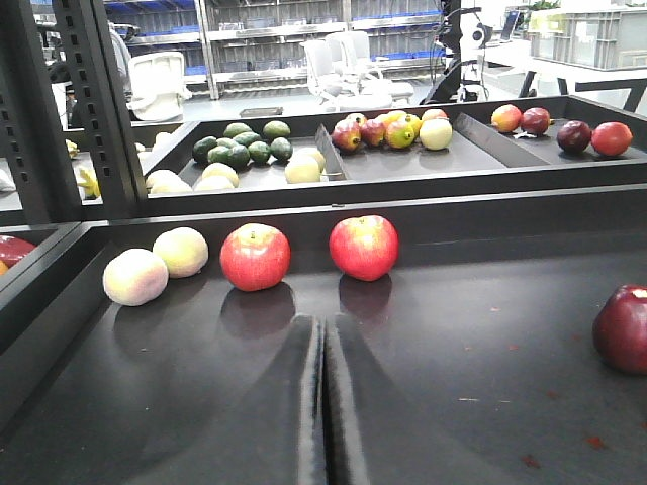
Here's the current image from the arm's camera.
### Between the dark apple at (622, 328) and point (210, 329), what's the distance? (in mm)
Roughly 451 mm.

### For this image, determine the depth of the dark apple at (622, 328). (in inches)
Roughly 18.7 in from the viewpoint.

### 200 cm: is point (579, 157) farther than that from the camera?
No.

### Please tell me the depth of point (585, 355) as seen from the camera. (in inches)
It's roughly 20.9 in from the lens.

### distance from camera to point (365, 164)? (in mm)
Estimated at 1241 mm.

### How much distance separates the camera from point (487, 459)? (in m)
0.417 m or so.

